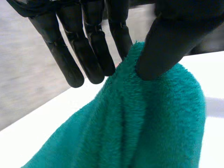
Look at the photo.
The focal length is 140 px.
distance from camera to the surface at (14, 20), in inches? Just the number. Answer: 23.1
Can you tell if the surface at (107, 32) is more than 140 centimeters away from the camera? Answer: no
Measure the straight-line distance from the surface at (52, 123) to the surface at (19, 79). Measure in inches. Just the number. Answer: 11.9
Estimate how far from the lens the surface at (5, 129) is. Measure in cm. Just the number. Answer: 54.3
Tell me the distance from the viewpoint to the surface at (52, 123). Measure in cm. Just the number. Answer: 44.5
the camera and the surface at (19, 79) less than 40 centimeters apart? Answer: no
